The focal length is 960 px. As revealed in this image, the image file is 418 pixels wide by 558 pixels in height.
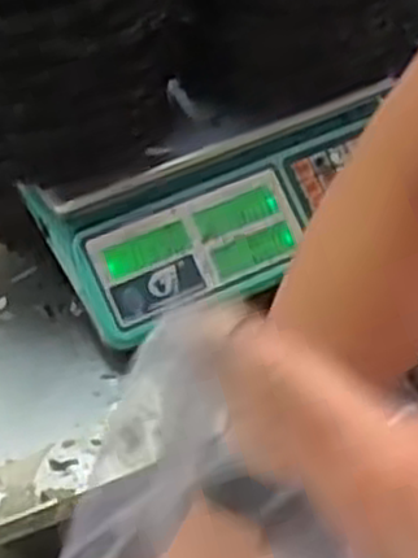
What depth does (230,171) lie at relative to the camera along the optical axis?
0.797m

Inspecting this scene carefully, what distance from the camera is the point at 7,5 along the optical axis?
65.8cm

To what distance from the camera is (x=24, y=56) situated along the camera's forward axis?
27.21 inches

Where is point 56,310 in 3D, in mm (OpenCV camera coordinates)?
(-131, 27, 820)

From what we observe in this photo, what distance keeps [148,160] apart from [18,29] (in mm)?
156

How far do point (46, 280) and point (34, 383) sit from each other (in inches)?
4.28

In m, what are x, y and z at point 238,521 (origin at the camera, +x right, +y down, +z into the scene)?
(0.012, 0.097, 0.384)

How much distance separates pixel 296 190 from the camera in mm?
810

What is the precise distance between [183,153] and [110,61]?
10.3 centimetres

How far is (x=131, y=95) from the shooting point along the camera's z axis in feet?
2.459

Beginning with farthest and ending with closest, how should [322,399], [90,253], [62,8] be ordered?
[90,253], [62,8], [322,399]

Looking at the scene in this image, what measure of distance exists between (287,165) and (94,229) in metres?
0.174

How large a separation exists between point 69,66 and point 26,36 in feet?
0.141

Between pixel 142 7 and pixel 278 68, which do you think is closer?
pixel 142 7

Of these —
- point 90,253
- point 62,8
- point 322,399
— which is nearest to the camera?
point 322,399

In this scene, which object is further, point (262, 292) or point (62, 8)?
point (262, 292)

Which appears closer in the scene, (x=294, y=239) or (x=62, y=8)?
(x=62, y=8)

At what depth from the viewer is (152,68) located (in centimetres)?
74.8

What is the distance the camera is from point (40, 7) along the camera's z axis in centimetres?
66.2

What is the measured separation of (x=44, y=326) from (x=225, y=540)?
1.496ft

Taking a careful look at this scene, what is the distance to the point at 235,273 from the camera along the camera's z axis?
2.548 ft

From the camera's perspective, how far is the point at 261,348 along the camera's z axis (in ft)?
0.908

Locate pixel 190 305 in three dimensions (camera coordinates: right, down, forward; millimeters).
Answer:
(-15, 21, 772)
